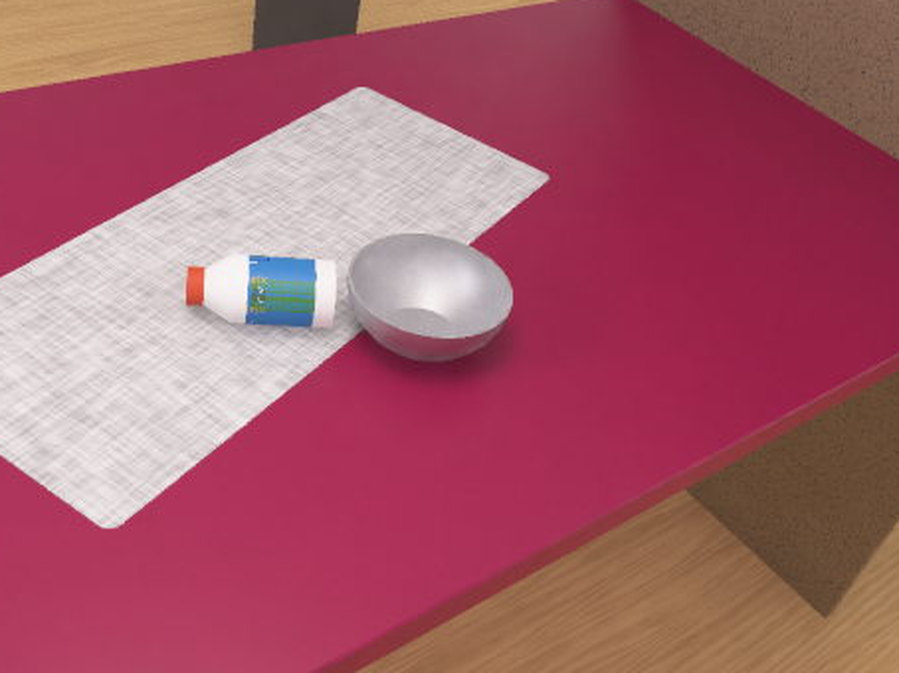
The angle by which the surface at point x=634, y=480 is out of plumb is 90 deg.
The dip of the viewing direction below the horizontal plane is 39 deg.
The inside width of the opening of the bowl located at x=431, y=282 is 12.3 centimeters.
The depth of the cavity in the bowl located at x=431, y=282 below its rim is 5.0 centimeters.
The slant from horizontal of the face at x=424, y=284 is 48 deg.
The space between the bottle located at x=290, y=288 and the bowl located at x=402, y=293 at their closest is 0.9 centimeters.
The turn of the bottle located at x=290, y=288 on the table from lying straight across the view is 8 deg.
